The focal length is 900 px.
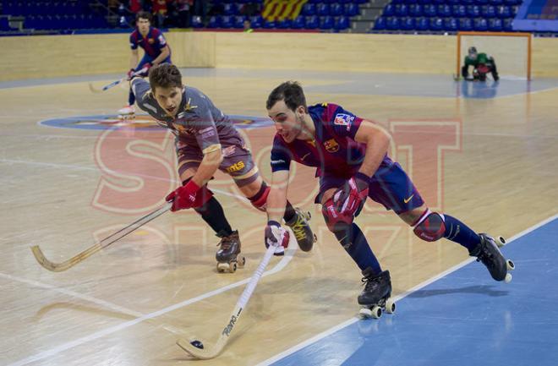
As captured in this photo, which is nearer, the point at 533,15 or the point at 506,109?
the point at 506,109

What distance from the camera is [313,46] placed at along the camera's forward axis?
85.5ft

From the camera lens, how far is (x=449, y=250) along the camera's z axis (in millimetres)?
6750

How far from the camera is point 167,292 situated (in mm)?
5797

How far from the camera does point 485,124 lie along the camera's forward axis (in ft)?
45.8

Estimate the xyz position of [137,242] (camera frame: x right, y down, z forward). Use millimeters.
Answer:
(-1126, 471, 7168)

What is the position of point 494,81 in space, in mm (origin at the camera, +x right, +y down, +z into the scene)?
(5154, -2430, 21594)

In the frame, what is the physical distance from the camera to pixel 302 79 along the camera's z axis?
2262cm

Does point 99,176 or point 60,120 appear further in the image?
point 60,120

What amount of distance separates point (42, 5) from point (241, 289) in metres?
22.6

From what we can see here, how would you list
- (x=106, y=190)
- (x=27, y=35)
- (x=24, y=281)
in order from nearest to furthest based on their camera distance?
(x=24, y=281) < (x=106, y=190) < (x=27, y=35)

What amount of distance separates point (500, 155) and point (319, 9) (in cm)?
1798

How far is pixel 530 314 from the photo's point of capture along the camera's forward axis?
5227 mm

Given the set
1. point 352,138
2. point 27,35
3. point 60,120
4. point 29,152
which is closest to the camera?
point 352,138

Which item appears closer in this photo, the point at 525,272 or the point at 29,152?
the point at 525,272

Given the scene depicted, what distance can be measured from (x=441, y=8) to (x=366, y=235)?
65.4 feet

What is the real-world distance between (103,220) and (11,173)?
8.87 ft

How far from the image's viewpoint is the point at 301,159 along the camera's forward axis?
17.7 ft

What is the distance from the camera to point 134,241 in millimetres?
7199

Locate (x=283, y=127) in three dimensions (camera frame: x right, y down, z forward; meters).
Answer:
(0.03, -0.31, 5.02)

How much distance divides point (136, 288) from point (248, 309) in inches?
33.9

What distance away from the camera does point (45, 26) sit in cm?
2591

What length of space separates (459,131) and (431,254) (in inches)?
274
